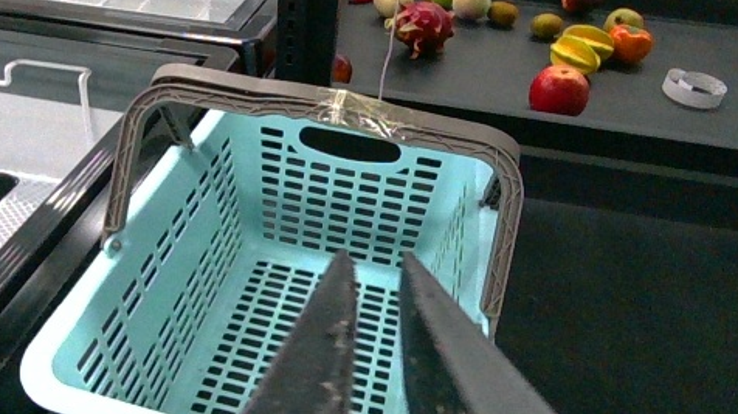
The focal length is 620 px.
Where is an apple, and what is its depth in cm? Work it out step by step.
Position in the image: (560, 89)
Endpoints: (531, 85), (588, 93)
Size in the image = √((588 - 531)² + (93 - 85)²) = 58 px
Real size ≈ 9.2 cm
Depth = focal length · real size / size in the image = 620 · 9.2 / 58 = 98.3 cm
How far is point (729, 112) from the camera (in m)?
1.131
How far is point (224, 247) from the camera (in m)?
0.669
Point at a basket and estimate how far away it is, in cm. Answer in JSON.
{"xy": [290, 174], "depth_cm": 69.5}
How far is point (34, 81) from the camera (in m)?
0.866
